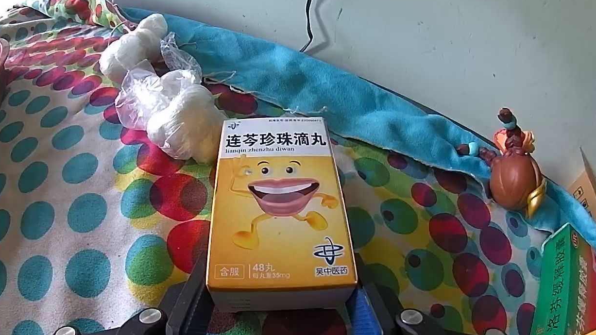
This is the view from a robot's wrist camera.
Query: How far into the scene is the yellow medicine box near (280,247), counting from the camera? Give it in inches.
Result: ~4.0 in.
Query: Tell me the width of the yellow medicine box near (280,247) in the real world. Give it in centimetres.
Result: ~5.1 cm.
